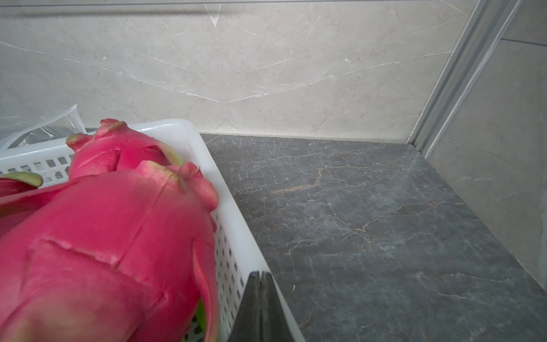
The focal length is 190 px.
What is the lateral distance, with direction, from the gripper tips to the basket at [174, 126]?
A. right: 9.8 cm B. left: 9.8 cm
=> B
